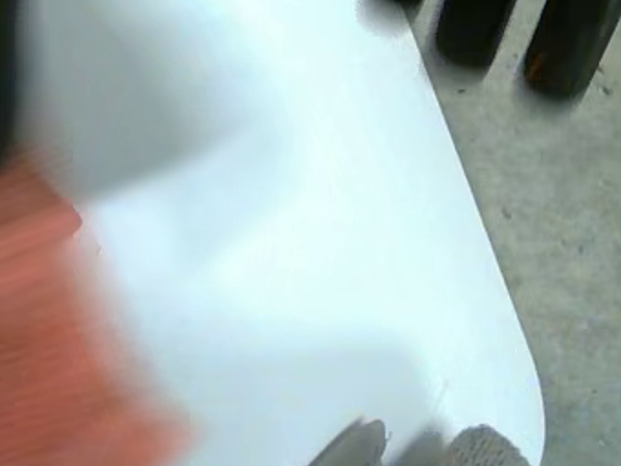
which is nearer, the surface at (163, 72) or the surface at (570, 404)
the surface at (163, 72)

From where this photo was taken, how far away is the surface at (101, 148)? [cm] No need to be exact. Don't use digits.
twenty centimetres

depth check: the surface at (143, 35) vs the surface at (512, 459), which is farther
the surface at (512, 459)

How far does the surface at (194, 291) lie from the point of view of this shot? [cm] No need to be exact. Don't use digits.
twenty-three centimetres

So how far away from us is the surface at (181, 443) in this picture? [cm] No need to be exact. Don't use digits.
twenty-one centimetres

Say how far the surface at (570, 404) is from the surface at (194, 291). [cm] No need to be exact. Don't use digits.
forty-two centimetres

